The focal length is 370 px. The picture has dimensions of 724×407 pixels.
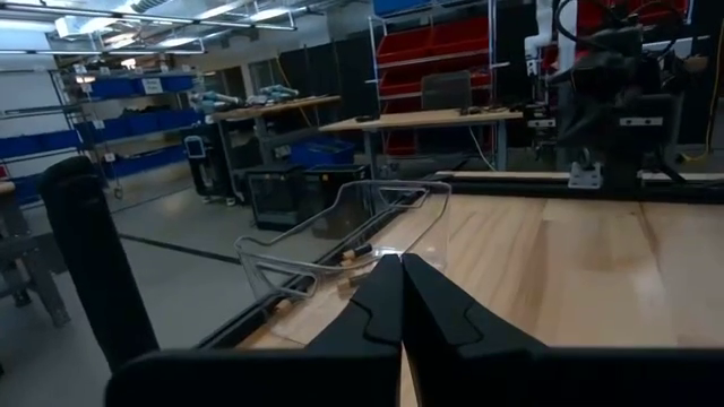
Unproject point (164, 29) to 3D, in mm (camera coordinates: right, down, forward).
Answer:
(-2851, -2524, 5174)

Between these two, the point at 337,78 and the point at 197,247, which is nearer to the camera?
the point at 197,247

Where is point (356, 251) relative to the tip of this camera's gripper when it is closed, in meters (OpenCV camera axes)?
(-0.021, 0.048, 0.443)

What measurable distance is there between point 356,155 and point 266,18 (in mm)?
2975

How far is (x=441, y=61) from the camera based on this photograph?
3663mm

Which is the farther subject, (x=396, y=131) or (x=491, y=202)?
(x=396, y=131)

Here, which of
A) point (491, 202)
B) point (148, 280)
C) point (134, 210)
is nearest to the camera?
point (491, 202)

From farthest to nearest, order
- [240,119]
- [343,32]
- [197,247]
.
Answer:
[343,32]
[240,119]
[197,247]

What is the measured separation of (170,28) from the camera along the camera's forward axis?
519.6 cm

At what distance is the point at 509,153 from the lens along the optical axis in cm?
333.4

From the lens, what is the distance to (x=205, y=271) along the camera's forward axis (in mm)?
2575

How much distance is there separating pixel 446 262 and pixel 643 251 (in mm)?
251

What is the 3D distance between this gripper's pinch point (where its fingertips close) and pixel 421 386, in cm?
3.5

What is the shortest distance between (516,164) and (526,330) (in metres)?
3.165

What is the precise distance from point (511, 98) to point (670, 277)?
322.1cm

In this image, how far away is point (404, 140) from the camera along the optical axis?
12.259 ft

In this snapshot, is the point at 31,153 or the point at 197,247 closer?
the point at 197,247

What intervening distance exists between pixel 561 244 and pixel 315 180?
2459 mm

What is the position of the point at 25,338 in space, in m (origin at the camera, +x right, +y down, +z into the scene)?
(-1.965, 0.765, 2.104)

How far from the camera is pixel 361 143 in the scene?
12.891ft

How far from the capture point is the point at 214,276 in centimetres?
247.5

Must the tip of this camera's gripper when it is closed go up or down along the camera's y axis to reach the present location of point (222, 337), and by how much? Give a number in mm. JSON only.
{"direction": "down", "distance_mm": 117}

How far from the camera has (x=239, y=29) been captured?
5400 millimetres

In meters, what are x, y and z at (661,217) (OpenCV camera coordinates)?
(0.455, 0.017, 0.555)

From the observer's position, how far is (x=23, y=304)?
2510 mm

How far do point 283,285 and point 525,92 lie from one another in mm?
3518

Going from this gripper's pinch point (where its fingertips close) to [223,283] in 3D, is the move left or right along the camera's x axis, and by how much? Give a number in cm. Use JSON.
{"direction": "left", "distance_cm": 92.3}
